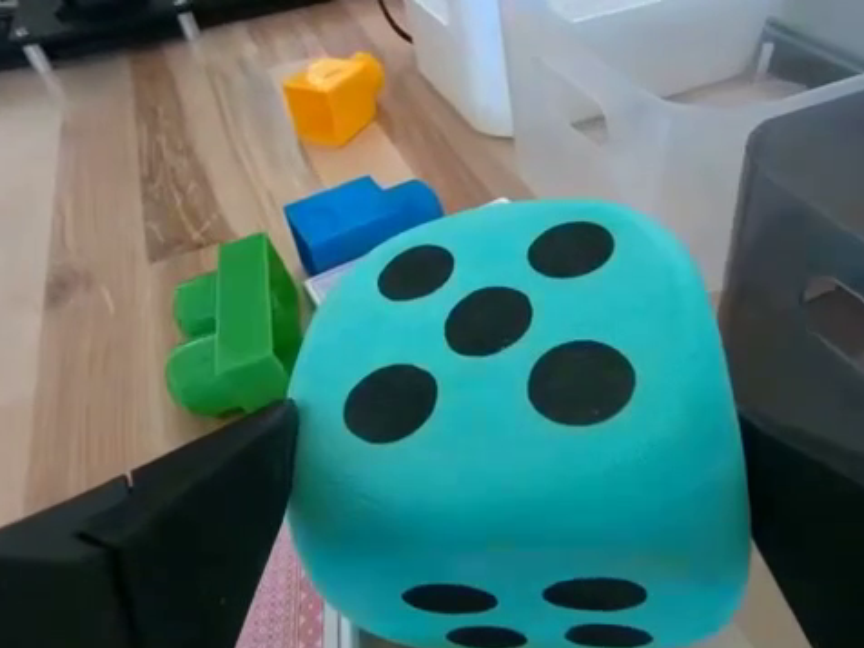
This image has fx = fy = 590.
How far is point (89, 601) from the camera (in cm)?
5.6
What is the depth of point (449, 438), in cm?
10.0
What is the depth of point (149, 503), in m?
0.07
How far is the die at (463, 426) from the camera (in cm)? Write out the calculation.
Real size ≈ 7.4 cm
Endpoints: (300, 426), (737, 426)
Size in the image = 737 - 300 = 437 px
Distance from the camera = focal length * real size / size in the image = 590 * 7.4 / 437 = 10.0 cm
